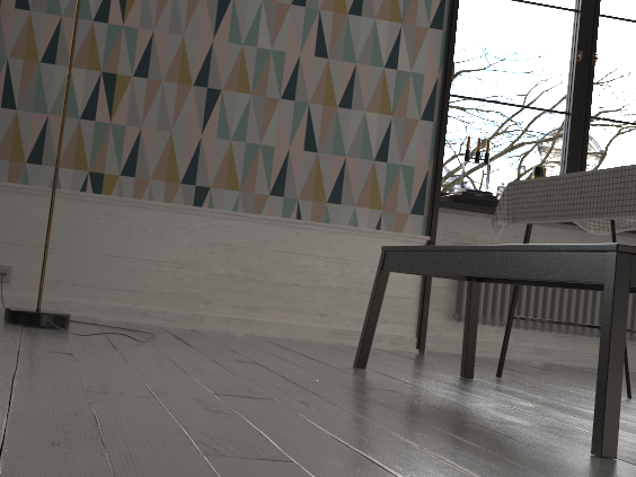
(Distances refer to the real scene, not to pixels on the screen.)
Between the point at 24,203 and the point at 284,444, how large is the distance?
318 centimetres

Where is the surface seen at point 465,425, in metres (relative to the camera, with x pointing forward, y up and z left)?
(2.43, -0.44, -0.35)

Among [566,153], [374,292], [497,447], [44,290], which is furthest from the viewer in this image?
[566,153]

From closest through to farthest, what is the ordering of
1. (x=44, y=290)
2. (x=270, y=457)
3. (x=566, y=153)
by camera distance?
(x=270, y=457) < (x=44, y=290) < (x=566, y=153)

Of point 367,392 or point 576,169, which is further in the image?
point 576,169

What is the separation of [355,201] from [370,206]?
0.27 feet

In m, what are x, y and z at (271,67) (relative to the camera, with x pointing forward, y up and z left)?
(5.00, 0.86, 0.24)

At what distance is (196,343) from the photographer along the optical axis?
393 centimetres

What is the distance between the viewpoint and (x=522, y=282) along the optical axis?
3460mm

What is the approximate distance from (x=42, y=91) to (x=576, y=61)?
296cm

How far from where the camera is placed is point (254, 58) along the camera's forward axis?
497 cm

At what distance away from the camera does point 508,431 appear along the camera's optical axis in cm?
241

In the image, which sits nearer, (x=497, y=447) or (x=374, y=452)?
(x=374, y=452)

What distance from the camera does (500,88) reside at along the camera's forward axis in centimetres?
3932

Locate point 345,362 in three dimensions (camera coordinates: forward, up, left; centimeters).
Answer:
(391, -48, -10)

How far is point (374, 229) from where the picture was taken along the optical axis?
5140mm

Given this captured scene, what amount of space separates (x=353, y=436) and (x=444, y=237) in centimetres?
361

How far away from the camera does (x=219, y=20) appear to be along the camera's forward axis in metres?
4.93

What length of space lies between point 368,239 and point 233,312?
2.57 feet

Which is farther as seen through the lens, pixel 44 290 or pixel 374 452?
pixel 44 290

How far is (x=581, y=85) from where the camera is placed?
5696 millimetres

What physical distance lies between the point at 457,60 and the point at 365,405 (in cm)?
3735

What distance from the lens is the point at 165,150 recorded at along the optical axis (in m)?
4.85
